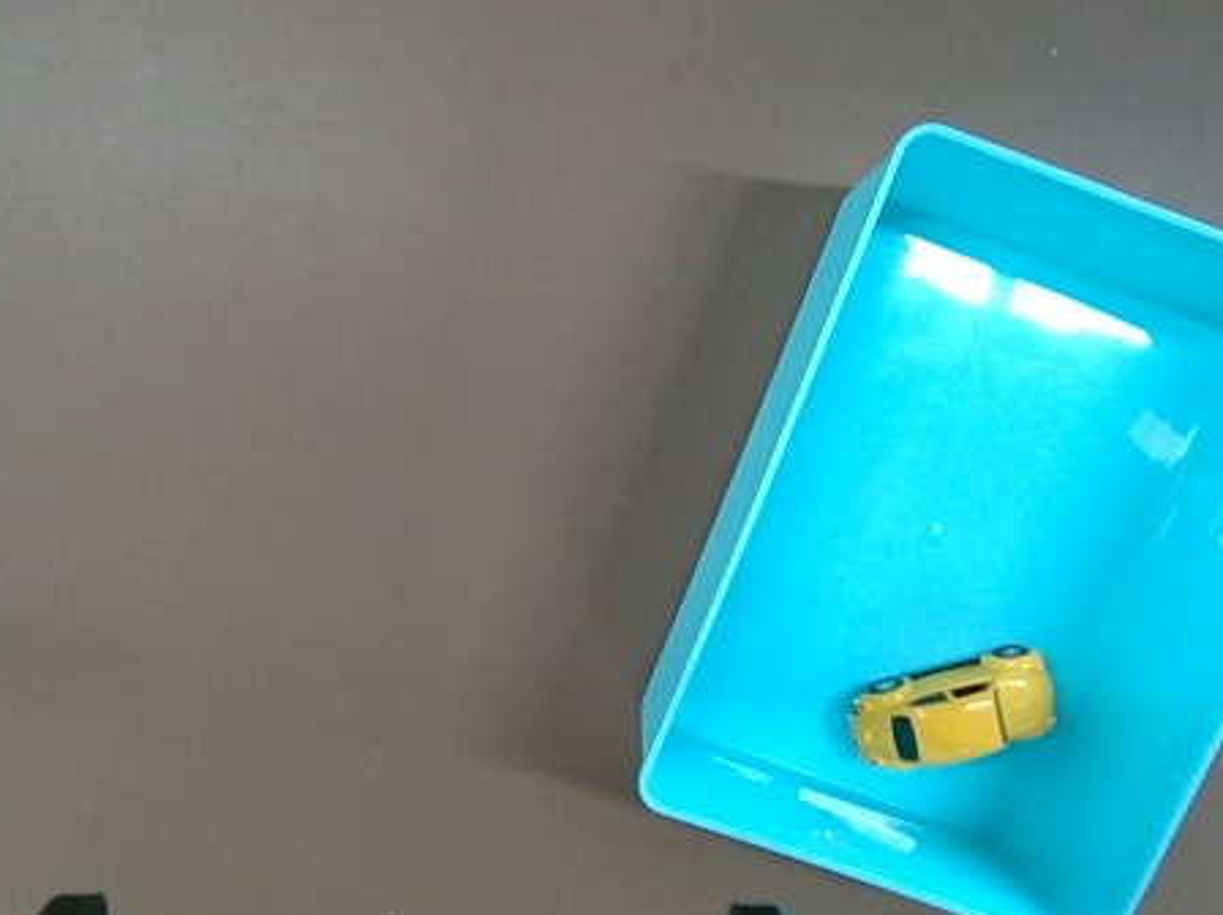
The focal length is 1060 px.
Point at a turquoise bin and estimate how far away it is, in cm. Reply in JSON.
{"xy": [1063, 415], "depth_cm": 54.3}
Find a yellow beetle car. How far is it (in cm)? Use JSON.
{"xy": [954, 714], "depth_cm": 53.8}
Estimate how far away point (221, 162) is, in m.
0.54
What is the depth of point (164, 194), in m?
0.54
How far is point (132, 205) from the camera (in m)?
0.54
